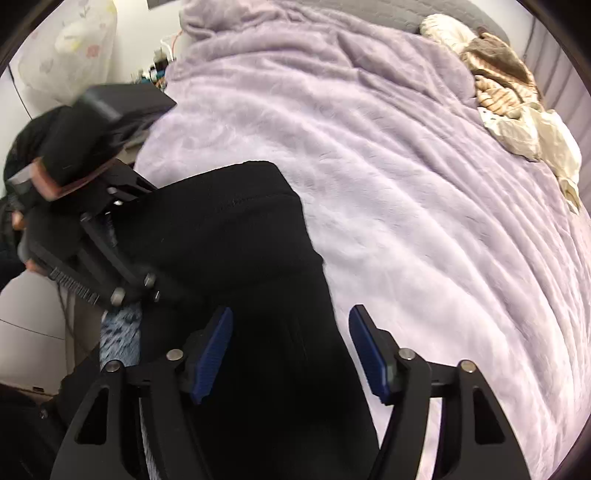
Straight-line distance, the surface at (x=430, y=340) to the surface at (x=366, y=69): 46.0 centimetres.
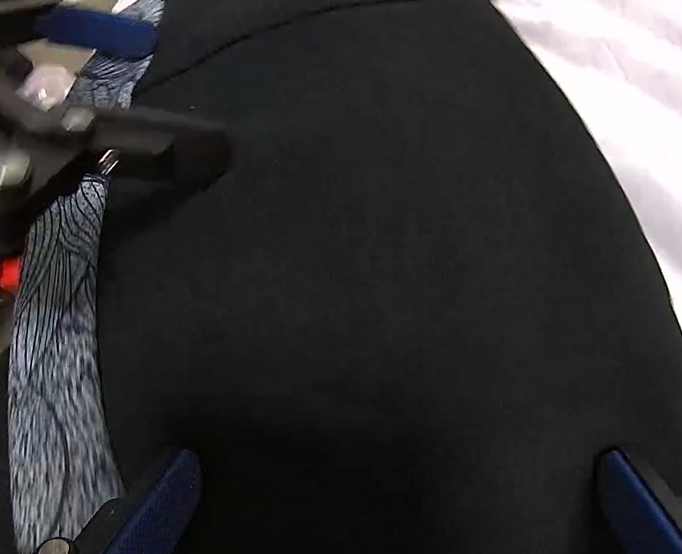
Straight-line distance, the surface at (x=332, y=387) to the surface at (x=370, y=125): 9.1 centimetres.
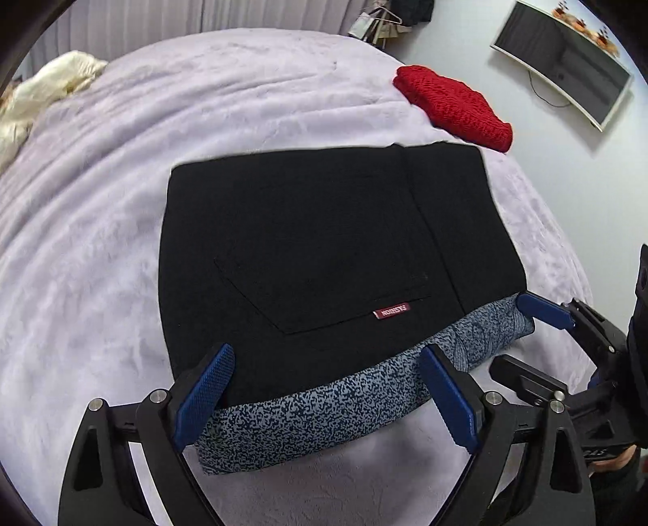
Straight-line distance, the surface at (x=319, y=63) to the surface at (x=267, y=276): 57.4 centimetres.
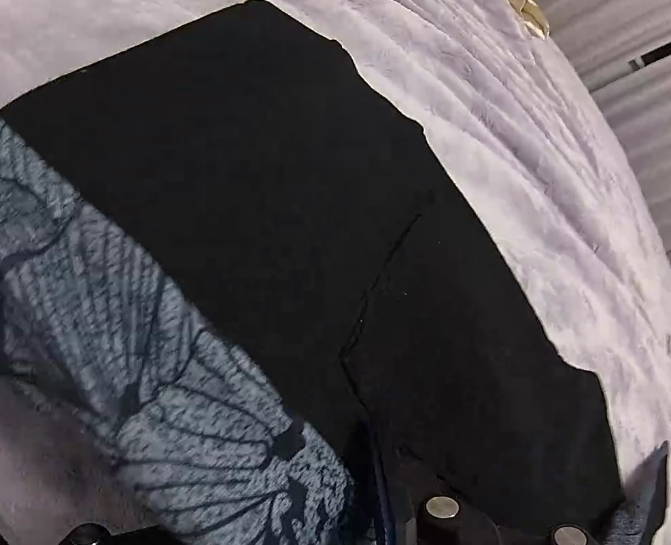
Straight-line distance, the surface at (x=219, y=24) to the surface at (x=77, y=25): 6.2 centimetres.
